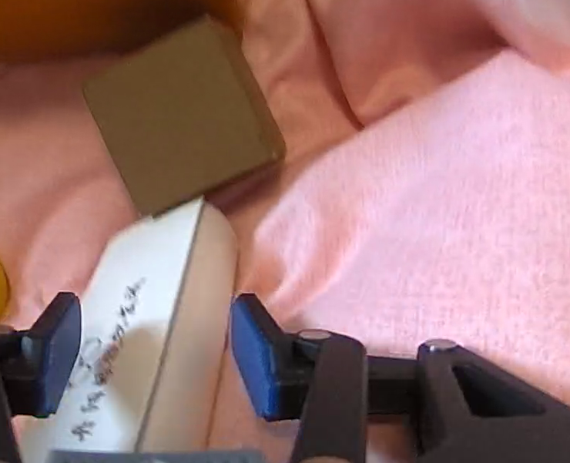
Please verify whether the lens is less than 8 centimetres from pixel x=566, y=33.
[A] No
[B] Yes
A
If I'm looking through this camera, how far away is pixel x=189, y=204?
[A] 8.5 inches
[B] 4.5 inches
A
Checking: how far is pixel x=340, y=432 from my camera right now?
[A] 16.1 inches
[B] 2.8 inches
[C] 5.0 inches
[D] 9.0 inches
B
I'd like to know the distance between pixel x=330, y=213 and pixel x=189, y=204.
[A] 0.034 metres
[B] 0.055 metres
B
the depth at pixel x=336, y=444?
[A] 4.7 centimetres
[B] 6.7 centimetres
B
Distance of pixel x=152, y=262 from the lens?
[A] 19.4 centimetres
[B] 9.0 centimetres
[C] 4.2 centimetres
A
